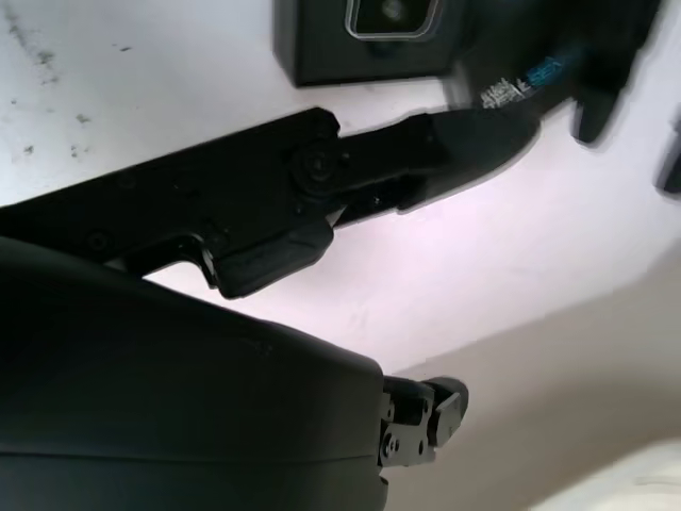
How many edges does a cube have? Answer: Twelve
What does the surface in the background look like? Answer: Pale and whitish, with some dark specks
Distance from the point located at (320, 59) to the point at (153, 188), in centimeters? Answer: 13
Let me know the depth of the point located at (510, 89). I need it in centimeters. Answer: 23
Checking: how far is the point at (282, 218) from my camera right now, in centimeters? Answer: 8
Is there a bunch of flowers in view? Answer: No, there isn't.
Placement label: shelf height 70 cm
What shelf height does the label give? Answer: 70 cm
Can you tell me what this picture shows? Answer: It shows black mechanical gripper parts close up against a pale, speckled surface, with a dark squarish object near the top.
